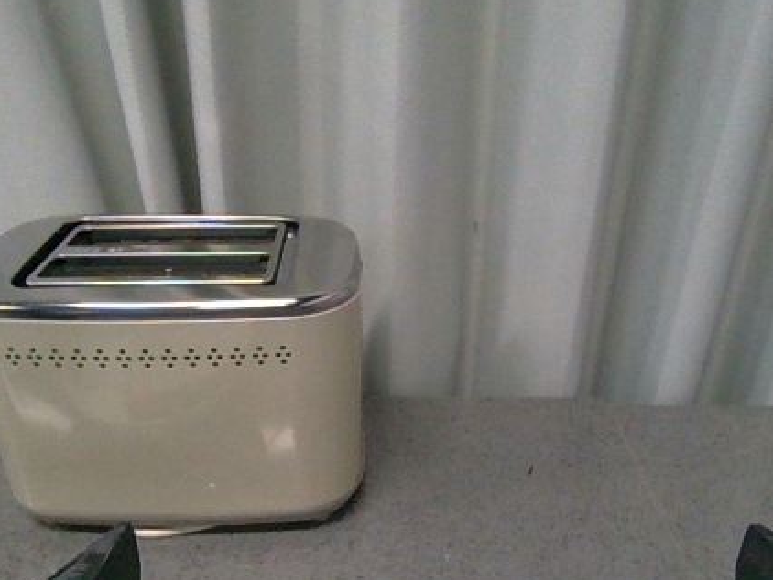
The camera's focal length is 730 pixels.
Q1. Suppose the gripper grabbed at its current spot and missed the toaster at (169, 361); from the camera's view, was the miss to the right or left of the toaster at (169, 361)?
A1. Right.

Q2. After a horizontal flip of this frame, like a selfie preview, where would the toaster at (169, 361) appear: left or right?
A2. Right.

